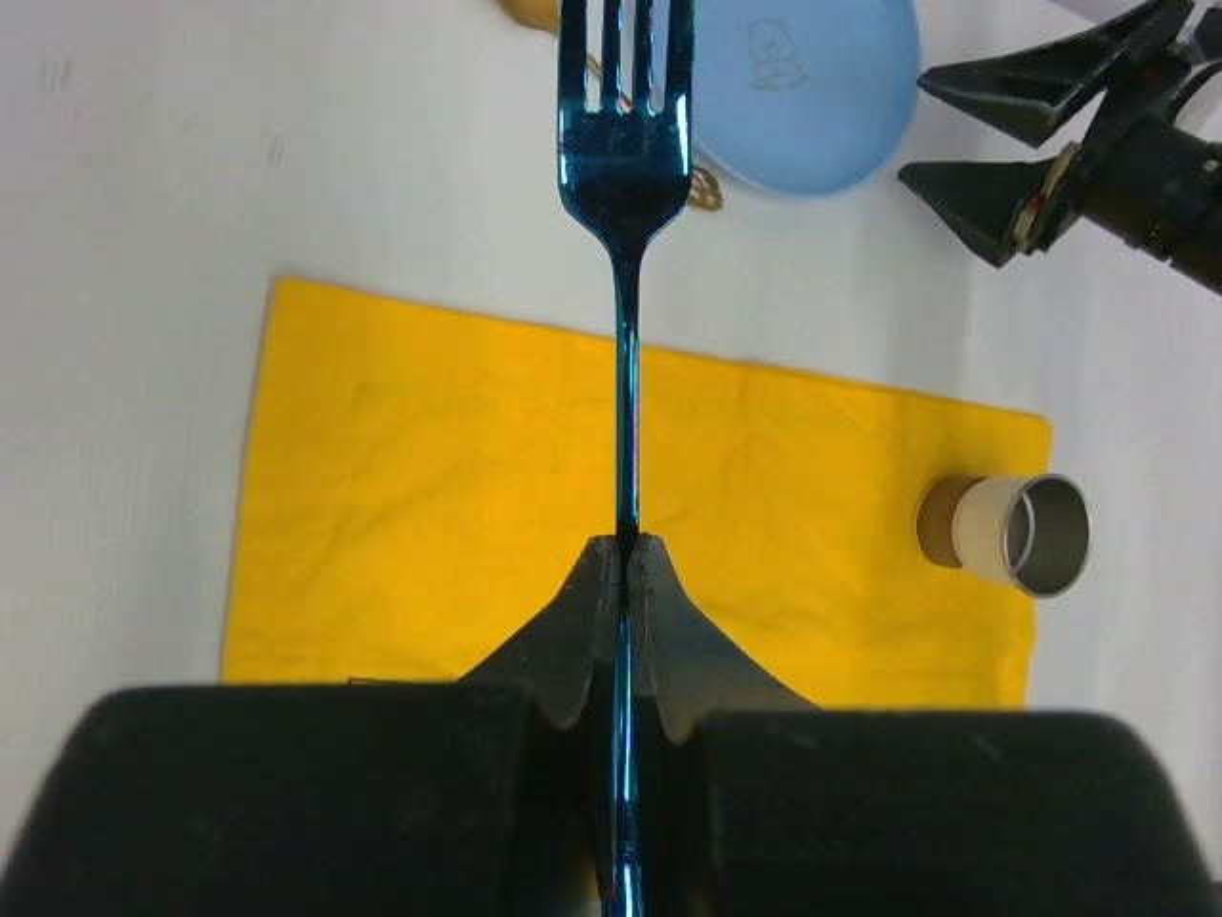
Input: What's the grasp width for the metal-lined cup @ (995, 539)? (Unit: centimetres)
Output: 6.6
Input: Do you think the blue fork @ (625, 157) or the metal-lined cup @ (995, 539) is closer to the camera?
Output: blue fork
